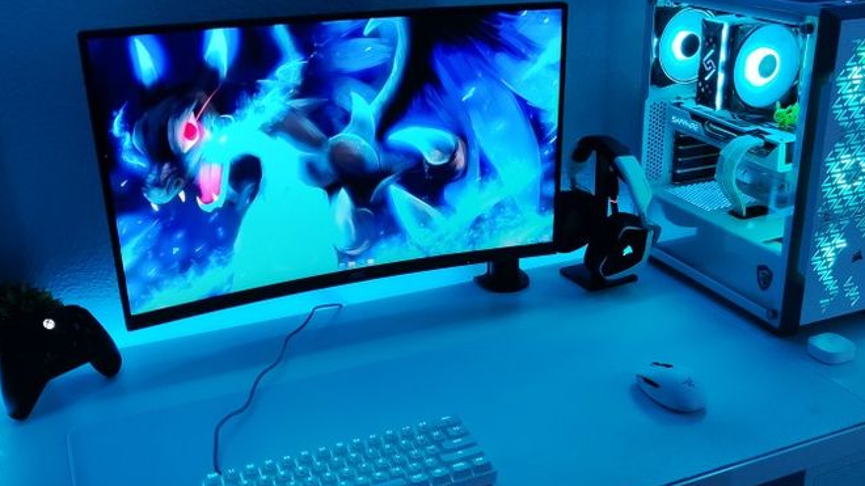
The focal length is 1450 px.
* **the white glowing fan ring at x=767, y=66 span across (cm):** 11
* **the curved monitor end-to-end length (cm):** 55
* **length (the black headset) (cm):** 19
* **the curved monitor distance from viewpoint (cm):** 173
